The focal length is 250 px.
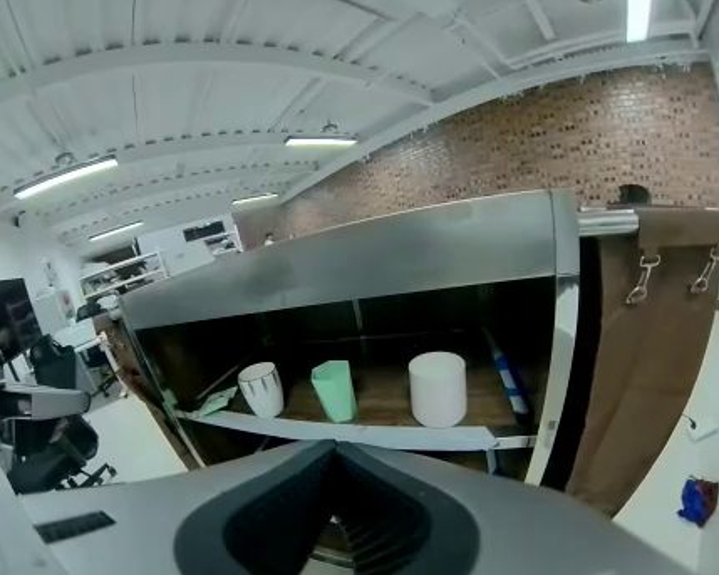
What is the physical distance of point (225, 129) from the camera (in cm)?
284.6

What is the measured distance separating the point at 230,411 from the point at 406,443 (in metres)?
0.374

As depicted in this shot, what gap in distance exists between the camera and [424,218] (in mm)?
227

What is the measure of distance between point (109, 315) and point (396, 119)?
167.18 inches

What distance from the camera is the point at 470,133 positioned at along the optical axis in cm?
299.0

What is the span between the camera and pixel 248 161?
3987 mm

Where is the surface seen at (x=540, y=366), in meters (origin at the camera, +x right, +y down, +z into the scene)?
(0.224, 0.091, 0.267)

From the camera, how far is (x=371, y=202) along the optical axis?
4.375 m

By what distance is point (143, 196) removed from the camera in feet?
11.495

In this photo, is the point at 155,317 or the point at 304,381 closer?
the point at 155,317

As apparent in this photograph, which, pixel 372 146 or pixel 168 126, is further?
pixel 372 146

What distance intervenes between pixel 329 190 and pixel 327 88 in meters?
2.413

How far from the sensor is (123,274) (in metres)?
4.144

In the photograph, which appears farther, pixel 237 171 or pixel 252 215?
pixel 252 215

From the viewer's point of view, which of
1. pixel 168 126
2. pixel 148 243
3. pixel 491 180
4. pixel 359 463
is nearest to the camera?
pixel 359 463

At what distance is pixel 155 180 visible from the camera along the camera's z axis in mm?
3322

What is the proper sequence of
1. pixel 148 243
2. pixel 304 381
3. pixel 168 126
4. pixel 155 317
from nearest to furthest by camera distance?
pixel 155 317, pixel 304 381, pixel 168 126, pixel 148 243

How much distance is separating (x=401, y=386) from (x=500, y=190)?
3342 mm

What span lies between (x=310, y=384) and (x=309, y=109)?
358.4cm

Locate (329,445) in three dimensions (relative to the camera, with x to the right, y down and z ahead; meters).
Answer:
(-0.012, 0.066, 0.093)

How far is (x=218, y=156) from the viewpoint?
3.454m

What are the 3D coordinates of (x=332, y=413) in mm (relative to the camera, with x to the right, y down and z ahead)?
(-44, 210, 389)

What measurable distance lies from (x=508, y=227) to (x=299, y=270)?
0.212 meters
